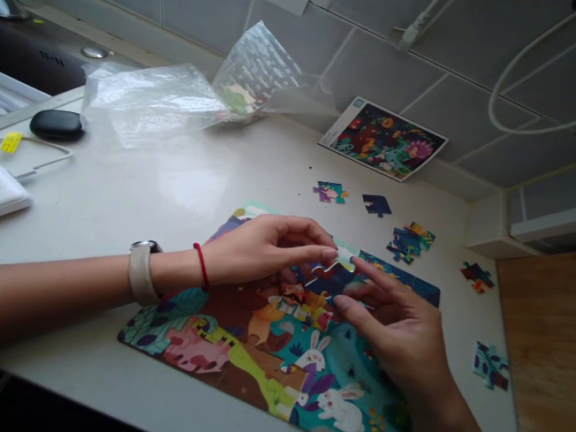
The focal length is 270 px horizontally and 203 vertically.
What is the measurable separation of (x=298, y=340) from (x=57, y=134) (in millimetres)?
422

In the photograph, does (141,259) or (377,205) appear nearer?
(141,259)

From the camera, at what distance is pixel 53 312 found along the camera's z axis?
0.223m

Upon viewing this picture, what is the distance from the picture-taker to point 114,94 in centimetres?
29.3

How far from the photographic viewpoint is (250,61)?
11.71 inches

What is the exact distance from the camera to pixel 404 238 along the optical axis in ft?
1.414

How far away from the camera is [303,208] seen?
15.77 inches

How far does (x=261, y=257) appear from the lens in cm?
24.7

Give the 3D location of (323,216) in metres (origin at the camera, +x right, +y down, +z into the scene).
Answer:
(0.051, 0.000, 0.405)

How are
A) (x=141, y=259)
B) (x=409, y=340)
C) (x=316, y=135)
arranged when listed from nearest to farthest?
(x=141, y=259) < (x=409, y=340) < (x=316, y=135)

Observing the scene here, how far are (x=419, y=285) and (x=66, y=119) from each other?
547 millimetres

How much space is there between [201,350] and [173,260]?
0.126 meters

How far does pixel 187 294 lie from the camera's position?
0.974 ft

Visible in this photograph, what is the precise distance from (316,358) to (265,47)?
17.73 inches

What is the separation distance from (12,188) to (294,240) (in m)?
0.286

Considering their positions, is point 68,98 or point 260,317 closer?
point 260,317

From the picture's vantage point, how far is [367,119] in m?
0.432

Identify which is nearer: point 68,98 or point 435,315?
point 435,315

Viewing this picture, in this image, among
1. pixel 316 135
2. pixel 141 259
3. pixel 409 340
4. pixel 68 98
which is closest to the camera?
pixel 141 259

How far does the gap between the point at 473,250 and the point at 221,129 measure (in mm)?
488

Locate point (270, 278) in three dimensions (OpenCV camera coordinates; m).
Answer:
(-0.020, 0.094, 0.336)

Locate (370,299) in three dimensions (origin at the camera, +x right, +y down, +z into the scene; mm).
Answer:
(87, 114, 312)

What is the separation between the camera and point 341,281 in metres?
0.280
